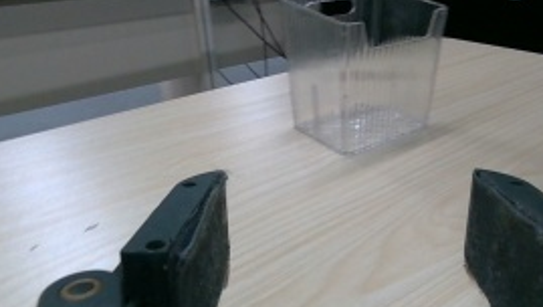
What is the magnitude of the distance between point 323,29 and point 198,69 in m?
1.436

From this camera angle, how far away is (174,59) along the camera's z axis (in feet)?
5.375

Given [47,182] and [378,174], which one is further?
[47,182]

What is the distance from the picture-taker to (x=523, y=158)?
329mm

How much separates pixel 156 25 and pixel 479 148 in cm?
140.0

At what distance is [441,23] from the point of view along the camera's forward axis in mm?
347

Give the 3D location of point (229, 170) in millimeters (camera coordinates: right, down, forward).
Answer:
(-32, 13, 342)

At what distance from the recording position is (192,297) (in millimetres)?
76

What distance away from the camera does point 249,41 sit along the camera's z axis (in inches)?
69.32

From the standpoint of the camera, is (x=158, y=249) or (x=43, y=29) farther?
(x=43, y=29)

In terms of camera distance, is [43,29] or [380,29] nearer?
[380,29]

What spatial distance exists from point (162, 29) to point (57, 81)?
0.379m

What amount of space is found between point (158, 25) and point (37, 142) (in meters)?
1.230

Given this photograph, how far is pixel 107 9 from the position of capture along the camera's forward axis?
145.7cm

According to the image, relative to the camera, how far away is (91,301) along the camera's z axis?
6.5 centimetres

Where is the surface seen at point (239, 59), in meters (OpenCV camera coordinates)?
(-0.122, -0.370, 1.769)

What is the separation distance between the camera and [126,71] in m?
1.558
